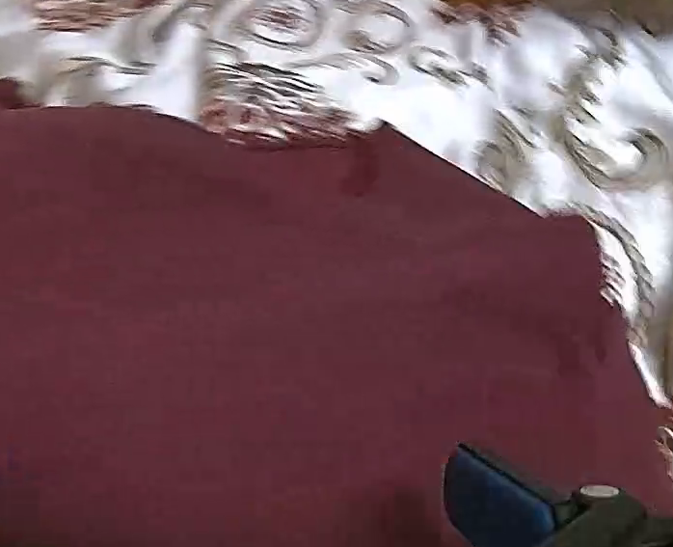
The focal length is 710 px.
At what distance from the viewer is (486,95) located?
0.410 meters

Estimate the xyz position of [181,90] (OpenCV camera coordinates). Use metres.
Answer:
(-0.080, -0.098, 0.365)

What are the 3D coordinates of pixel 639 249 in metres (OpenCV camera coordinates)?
(0.159, -0.012, 0.350)

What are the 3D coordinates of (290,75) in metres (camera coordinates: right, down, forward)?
(-0.025, -0.116, 0.410)

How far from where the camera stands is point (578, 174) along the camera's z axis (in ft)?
1.254

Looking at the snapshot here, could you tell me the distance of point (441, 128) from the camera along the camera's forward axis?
0.380m

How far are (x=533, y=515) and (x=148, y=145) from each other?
0.870 feet

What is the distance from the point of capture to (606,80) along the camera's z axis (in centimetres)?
42.3

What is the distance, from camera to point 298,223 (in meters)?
0.310

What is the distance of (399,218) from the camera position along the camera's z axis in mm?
323

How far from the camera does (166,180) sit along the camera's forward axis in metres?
0.308

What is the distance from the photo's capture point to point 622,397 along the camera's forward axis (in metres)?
0.255

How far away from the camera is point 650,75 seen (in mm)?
414

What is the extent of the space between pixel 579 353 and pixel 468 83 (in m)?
0.205
